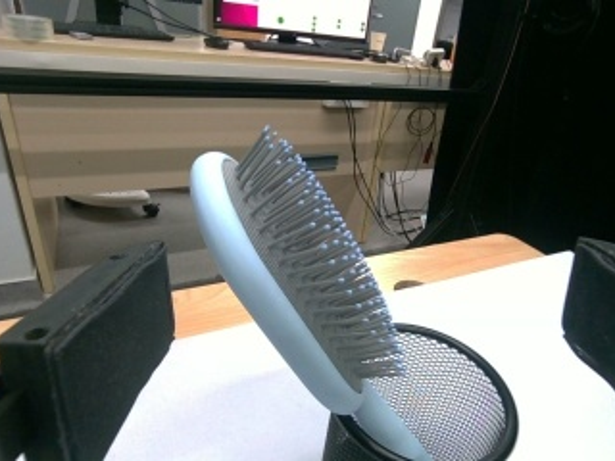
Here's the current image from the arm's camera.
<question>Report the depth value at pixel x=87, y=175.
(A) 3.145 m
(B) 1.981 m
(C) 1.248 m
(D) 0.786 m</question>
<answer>C</answer>
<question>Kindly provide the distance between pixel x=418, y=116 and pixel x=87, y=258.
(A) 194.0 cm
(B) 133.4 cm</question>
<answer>B</answer>
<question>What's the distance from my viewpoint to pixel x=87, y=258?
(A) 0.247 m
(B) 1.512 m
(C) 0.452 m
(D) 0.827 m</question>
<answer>B</answer>
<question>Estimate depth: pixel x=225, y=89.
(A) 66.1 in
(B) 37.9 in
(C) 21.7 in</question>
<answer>B</answer>
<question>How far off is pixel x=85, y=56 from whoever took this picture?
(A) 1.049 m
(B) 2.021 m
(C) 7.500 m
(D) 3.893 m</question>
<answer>A</answer>
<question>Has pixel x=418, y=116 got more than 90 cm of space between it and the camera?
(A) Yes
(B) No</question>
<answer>A</answer>
